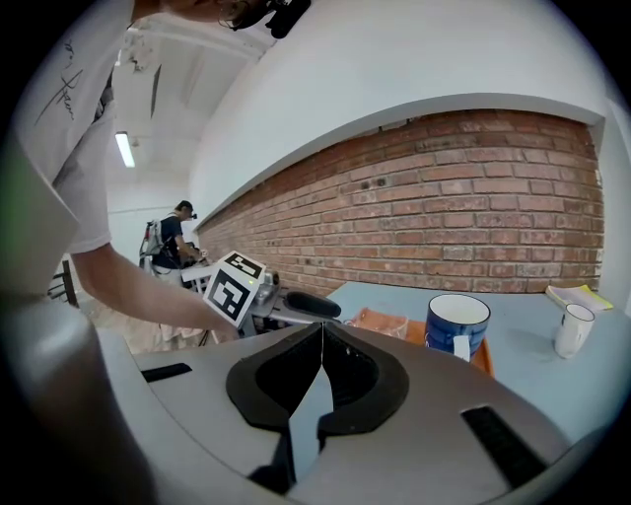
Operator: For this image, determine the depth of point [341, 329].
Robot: 9.5cm
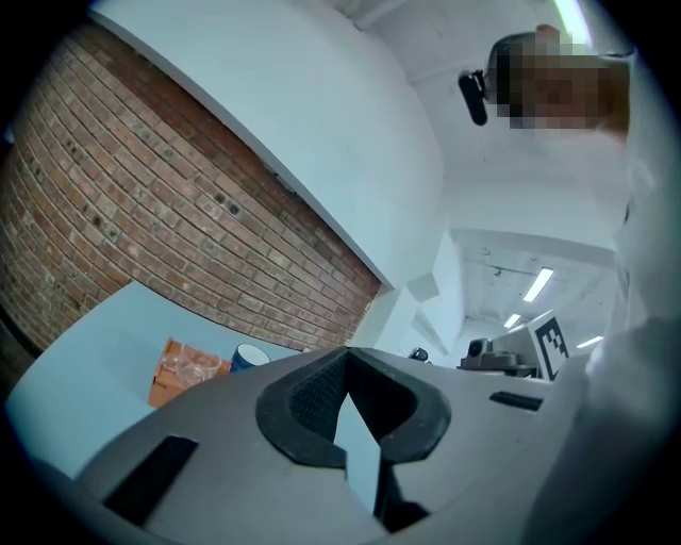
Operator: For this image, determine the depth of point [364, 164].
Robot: 74.6cm
